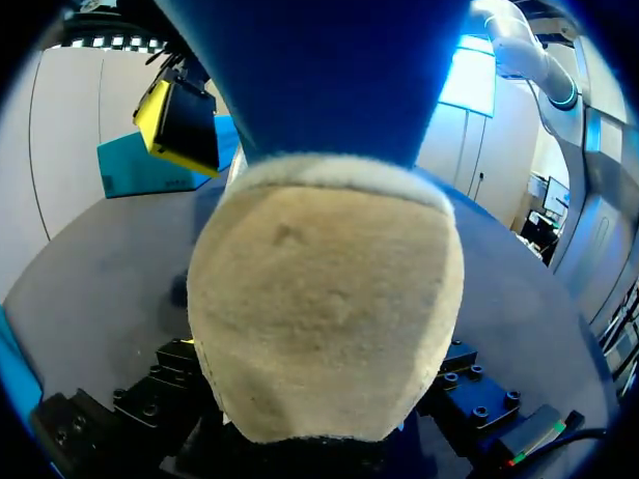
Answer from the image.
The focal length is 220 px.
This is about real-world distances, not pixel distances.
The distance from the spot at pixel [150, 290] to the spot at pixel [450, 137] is 2.419 meters.
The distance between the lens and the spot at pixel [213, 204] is 0.313 meters.
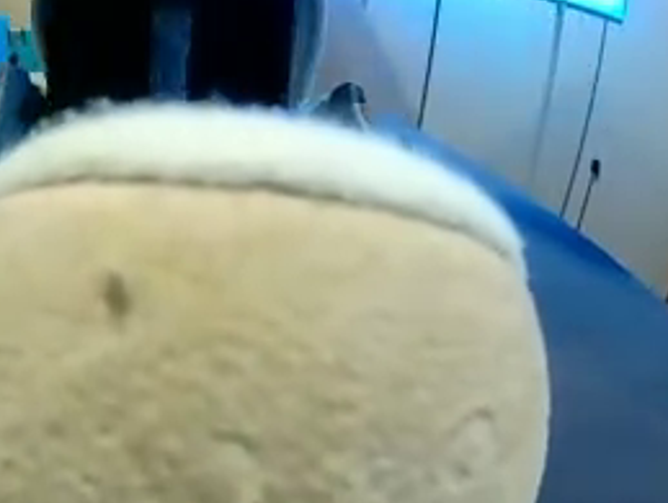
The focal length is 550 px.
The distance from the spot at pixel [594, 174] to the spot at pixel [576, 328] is 2.316 meters.
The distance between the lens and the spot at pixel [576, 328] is 0.324 meters.
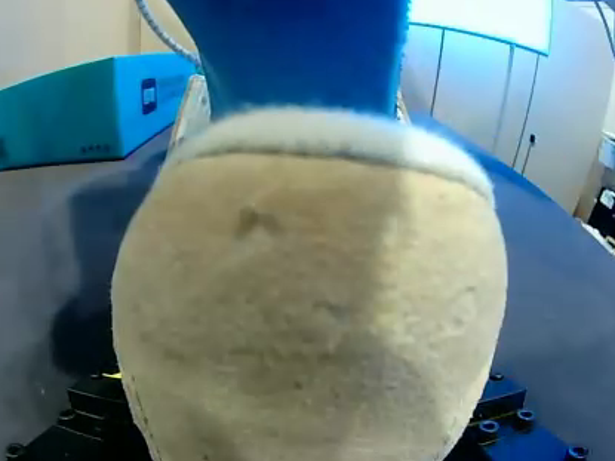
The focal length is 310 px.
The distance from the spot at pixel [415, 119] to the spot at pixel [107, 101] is 0.713 meters.
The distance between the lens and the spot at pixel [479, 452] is 0.047 meters.
